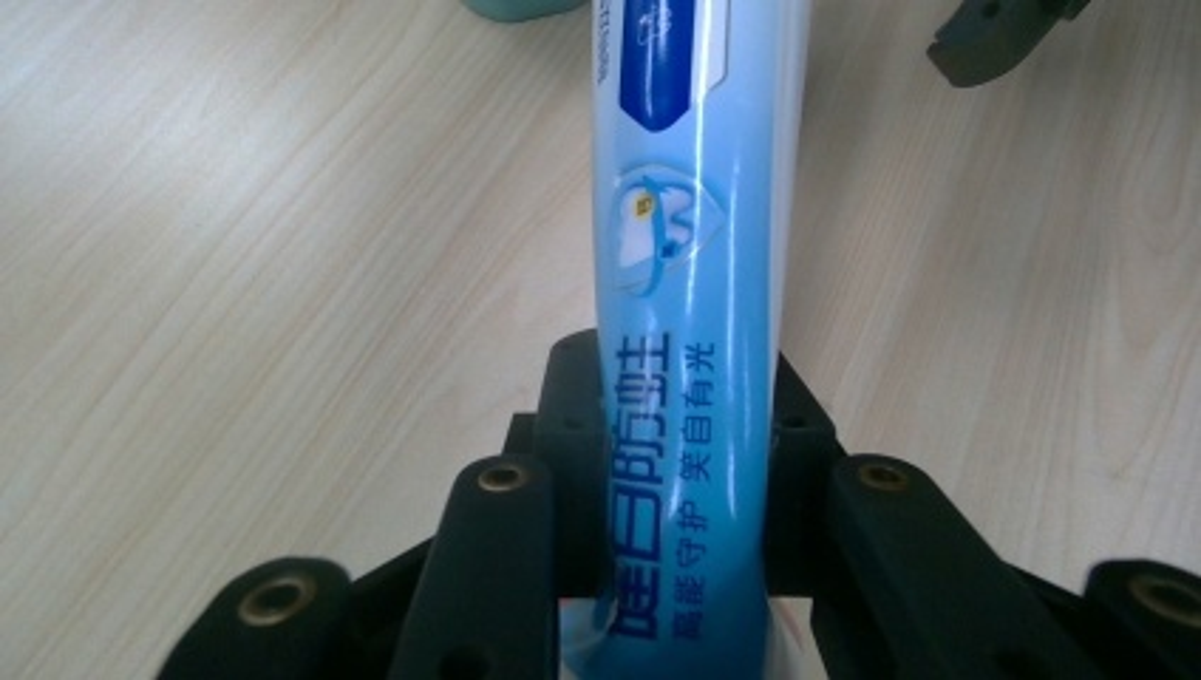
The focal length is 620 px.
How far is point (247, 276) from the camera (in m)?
0.226
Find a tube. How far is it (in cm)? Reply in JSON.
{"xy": [689, 284], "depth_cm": 7.4}
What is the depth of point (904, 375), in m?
0.194
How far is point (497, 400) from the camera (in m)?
0.201
